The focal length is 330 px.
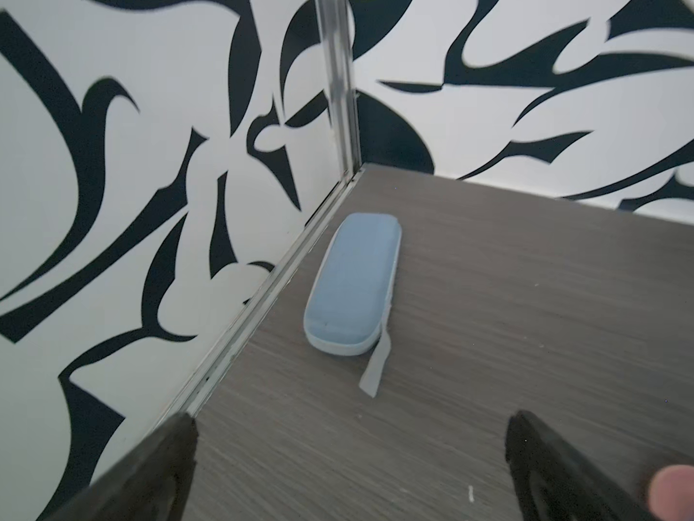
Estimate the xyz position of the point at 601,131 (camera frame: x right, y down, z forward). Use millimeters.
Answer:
(330, -157, 411)

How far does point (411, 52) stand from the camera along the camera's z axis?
451 millimetres

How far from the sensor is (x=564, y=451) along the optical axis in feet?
0.251

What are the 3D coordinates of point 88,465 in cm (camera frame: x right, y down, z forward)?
(-24.0, 17.7, 31.3)

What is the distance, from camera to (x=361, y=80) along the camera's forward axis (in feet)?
1.672

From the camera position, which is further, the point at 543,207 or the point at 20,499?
the point at 543,207

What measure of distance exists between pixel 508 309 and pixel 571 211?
19.0 cm

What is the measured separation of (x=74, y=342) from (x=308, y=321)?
0.195 meters

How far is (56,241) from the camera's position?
243 millimetres

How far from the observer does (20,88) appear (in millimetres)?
203

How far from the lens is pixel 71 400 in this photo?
28.5 centimetres

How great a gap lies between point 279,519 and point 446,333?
212 mm

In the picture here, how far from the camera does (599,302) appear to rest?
34.6 centimetres

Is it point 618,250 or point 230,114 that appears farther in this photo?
point 618,250

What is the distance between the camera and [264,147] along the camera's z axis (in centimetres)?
41.3

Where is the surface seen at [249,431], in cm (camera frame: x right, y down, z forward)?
(-8.8, 14.4, 30.4)

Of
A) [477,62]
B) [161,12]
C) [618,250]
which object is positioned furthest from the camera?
[477,62]

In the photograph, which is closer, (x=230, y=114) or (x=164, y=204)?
(x=164, y=204)

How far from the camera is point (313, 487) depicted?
27.1 cm

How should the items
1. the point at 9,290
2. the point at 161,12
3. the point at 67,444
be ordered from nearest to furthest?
the point at 9,290 → the point at 161,12 → the point at 67,444

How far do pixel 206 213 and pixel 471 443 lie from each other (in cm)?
33.3

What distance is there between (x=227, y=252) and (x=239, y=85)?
0.180 metres

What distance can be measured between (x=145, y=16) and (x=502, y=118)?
433 mm
